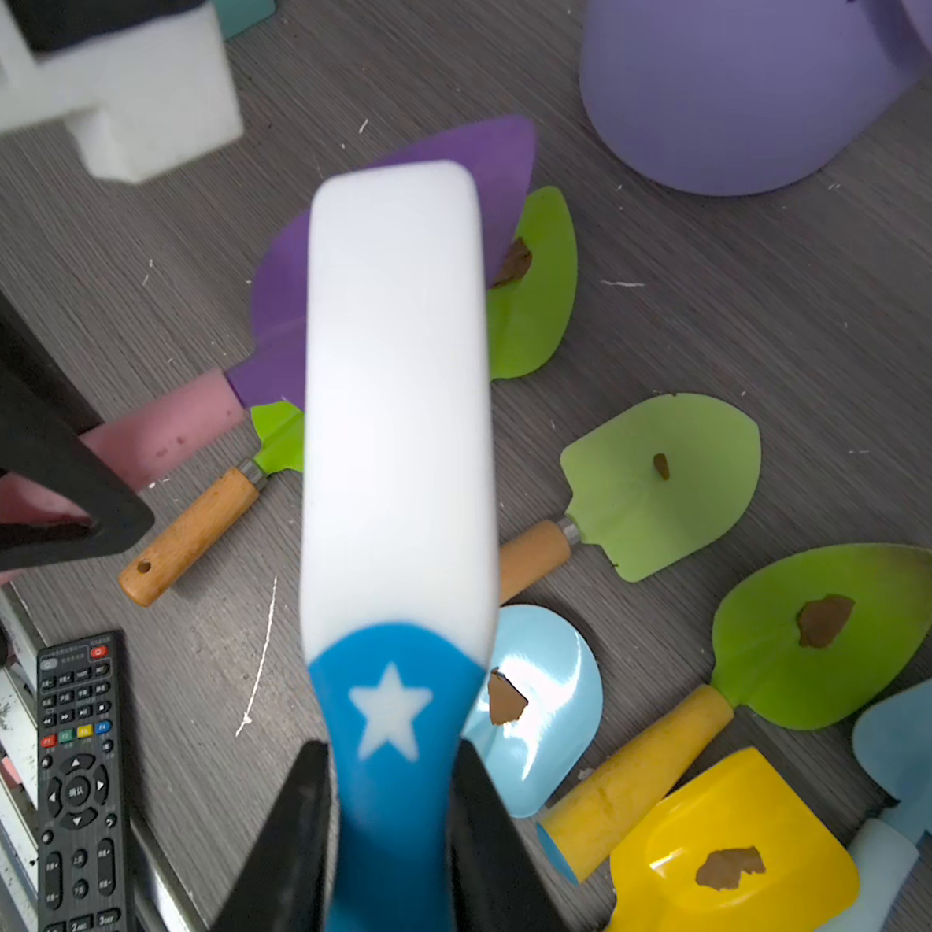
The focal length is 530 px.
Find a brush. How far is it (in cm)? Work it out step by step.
Pixel: (394, 379)
Edge pixels: (301, 545), (497, 545)
Apparent size = 497 - 301 = 196 px
Real size ~ 2.9 cm
Depth = focal length * real size / apparent size = 530 * 2.9 / 196 = 7.8 cm
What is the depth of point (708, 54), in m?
0.216
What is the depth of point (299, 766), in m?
0.072
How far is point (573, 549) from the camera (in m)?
0.271
